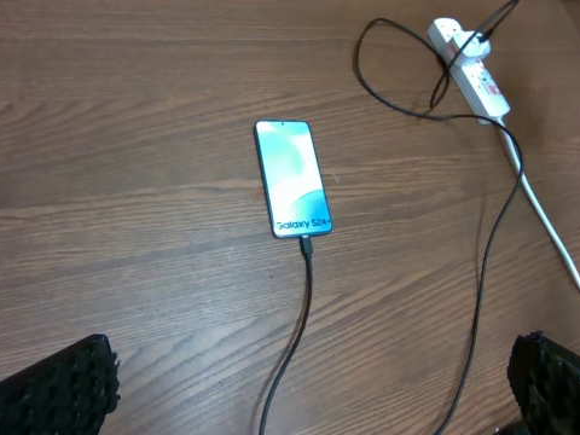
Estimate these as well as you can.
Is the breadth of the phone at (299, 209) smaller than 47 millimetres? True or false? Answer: False
